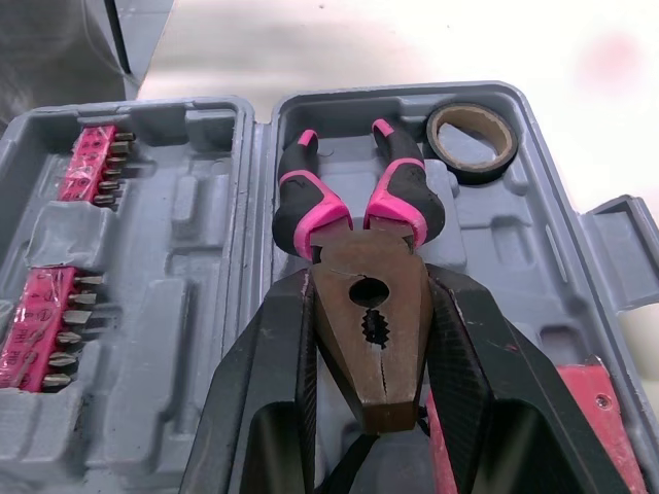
- estimated depth of the surface at [506, 354] (m): 0.064
- camera range to the surface at [269, 113] (m): 0.217
- the surface at [610, 361] z distance from camera (m): 0.132
- measured distance the surface at [506, 354] to the surface at [464, 340] (m): 0.007
